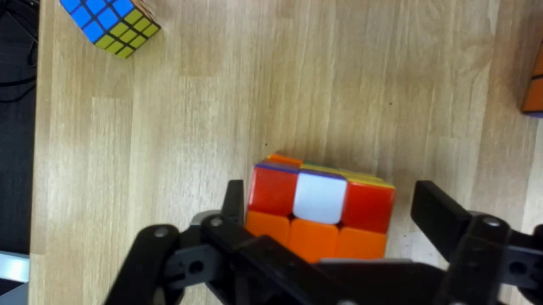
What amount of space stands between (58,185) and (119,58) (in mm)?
84

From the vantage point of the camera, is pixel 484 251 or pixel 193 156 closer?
pixel 484 251

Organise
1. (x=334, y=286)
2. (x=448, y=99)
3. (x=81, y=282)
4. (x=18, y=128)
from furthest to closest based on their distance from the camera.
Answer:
(x=18, y=128)
(x=81, y=282)
(x=448, y=99)
(x=334, y=286)

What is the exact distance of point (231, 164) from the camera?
17.3 cm

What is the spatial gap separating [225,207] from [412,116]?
0.351 ft

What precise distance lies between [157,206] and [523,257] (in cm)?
17.0

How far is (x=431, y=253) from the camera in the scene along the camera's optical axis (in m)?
0.17

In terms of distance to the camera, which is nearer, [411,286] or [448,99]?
[411,286]

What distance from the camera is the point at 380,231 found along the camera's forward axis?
119 millimetres

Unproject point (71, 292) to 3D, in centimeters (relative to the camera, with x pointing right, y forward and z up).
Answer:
(-12.1, 18.9, -8.4)

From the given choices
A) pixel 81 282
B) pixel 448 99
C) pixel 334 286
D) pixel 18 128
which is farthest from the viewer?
pixel 18 128

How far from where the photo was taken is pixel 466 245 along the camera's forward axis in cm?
9.5

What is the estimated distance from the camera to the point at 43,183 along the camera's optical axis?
0.19 metres

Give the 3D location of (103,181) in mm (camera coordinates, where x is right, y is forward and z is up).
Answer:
(-98, 182, -16)

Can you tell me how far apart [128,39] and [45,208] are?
11.4 cm

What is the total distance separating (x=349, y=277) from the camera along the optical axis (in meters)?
0.09

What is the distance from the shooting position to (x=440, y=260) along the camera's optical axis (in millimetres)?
166

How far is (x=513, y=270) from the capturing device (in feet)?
0.38

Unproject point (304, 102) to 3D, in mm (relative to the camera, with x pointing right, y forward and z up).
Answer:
(18, 167, 28)

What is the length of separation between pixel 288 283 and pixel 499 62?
0.16m

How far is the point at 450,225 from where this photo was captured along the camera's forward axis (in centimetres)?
12.8

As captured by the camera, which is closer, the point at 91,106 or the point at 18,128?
the point at 91,106

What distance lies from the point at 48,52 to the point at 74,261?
124mm
